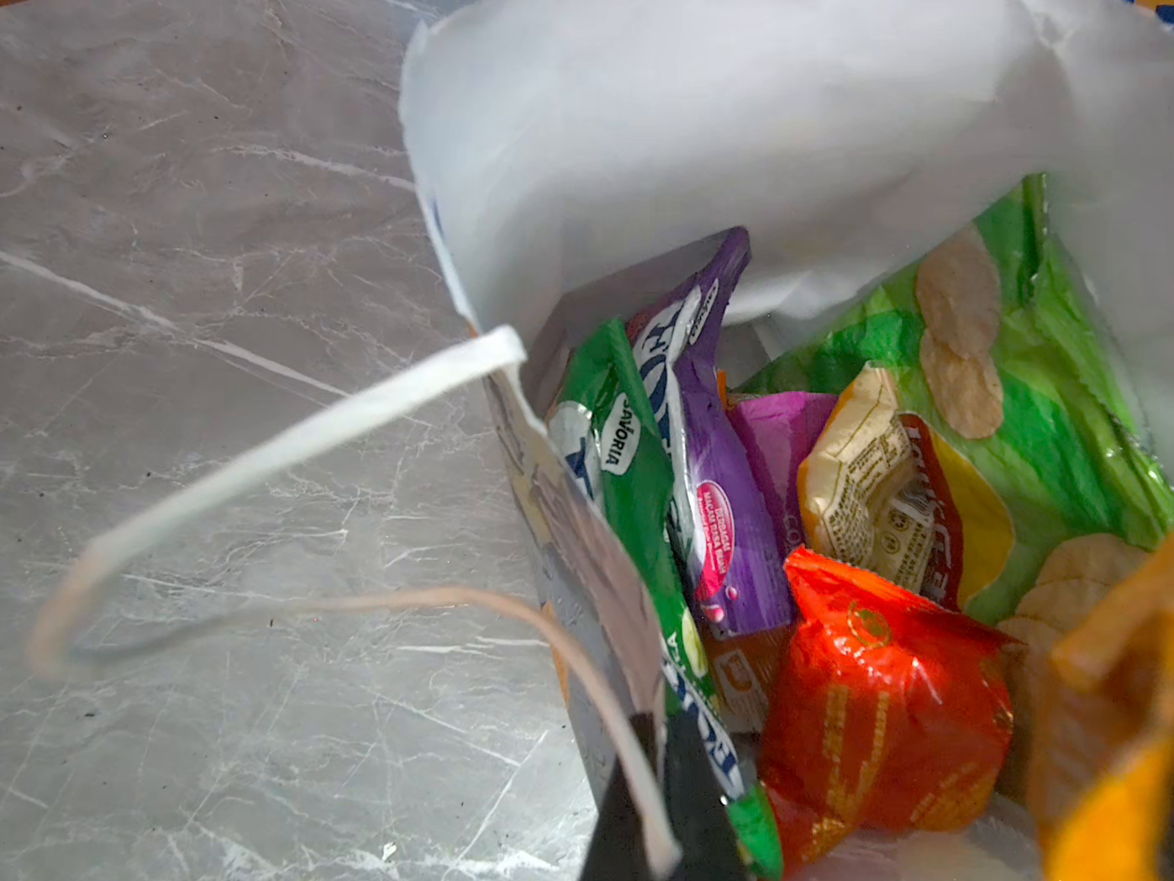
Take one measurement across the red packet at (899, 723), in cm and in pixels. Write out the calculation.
Actual size ≈ 6.3 cm
Edges: (770, 706), (1011, 738)
Apparent size = √((1011 − 770)² + (738 − 706)²) = 243 px
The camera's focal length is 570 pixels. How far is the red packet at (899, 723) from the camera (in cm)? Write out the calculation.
Distance = focal length × actual size ÷ apparent size = 570 × 6.3 ÷ 243 = 14.8 cm
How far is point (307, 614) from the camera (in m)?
0.299
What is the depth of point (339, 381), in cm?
32.8
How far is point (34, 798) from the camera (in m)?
0.269
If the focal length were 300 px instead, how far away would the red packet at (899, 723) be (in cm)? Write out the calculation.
Distance = focal length × actual size ÷ apparent size = 300 × 6.3 ÷ 243 = 7.8 cm
